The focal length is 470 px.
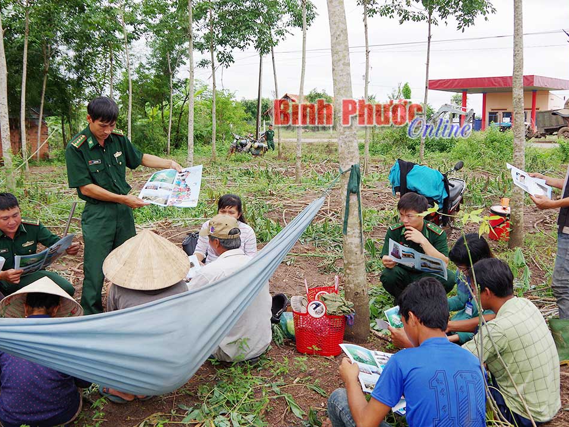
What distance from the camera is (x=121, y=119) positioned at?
56.7 ft

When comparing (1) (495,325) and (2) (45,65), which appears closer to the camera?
(1) (495,325)

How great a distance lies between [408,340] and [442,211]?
2.46m

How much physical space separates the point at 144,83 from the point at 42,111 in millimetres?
3747

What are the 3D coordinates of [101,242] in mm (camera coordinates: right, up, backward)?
(-1111, -177, -2812)

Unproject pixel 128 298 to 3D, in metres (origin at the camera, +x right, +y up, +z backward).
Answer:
(-0.74, -0.40, -2.22)

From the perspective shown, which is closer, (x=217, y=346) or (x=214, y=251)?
(x=217, y=346)

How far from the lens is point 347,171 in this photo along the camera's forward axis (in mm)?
2676

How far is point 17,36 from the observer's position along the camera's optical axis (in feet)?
40.1

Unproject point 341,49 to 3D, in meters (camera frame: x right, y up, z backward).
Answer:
(0.32, 0.91, -2.61)

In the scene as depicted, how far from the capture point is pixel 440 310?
5.26 ft

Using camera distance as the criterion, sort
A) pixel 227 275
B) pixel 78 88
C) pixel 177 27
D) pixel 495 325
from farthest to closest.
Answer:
1. pixel 78 88
2. pixel 177 27
3. pixel 227 275
4. pixel 495 325

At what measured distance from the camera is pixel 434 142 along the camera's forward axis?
1438 cm

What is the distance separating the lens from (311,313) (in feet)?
8.53

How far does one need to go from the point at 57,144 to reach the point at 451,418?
21.0m

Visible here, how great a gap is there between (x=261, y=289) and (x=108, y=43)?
13218 millimetres

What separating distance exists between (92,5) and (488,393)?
44.1ft

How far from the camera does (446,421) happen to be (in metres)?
1.47

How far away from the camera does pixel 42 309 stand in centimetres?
204

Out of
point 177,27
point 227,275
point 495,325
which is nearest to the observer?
point 495,325

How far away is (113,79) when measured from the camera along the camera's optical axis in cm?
1563

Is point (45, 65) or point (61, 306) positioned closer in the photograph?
point (61, 306)

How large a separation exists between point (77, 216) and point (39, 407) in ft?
13.3
